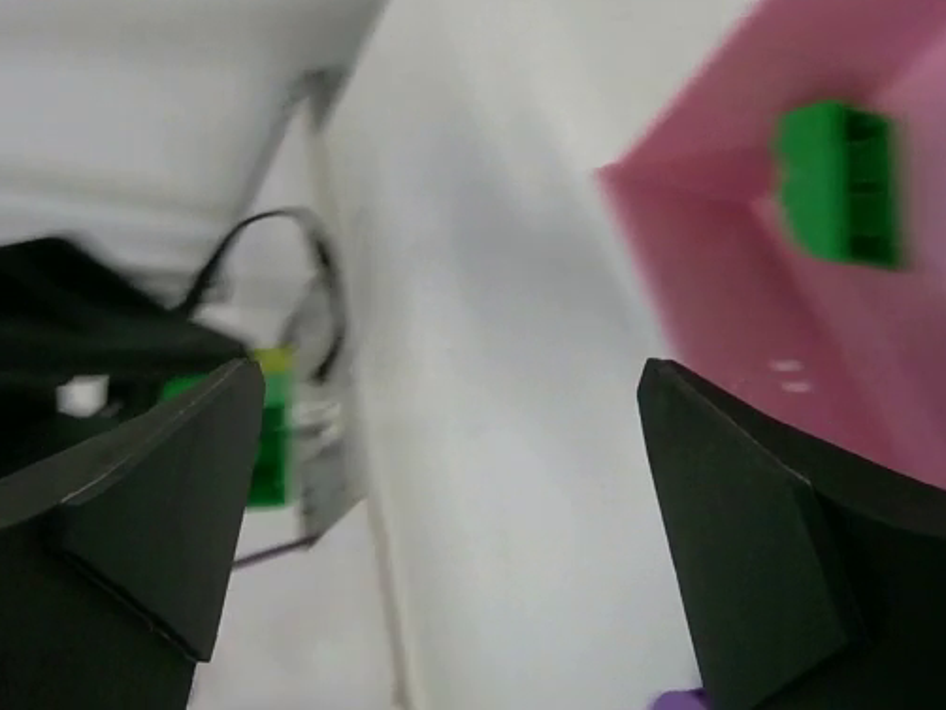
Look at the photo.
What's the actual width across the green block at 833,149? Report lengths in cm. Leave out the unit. 3.4
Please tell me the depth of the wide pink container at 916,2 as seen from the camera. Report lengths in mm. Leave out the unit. 202
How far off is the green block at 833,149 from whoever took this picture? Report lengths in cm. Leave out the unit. 20.9
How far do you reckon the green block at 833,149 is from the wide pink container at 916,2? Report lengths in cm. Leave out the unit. 4.5
